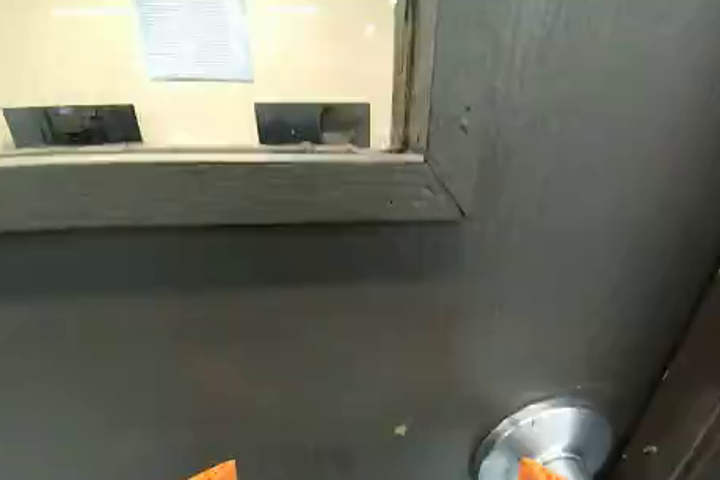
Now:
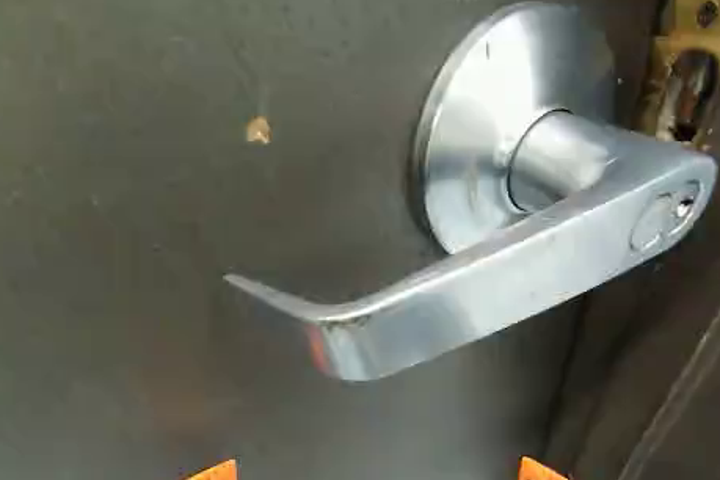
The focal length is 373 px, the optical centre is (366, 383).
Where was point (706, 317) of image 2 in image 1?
out of view
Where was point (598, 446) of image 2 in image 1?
out of view
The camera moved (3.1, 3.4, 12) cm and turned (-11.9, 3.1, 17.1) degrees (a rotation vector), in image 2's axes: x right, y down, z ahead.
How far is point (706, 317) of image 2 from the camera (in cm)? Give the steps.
In image 1: out of view, so can't triangulate
Depth ≈ 16.2 cm
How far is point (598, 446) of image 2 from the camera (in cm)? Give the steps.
In image 1: out of view, so can't triangulate
Depth ≈ 26.6 cm
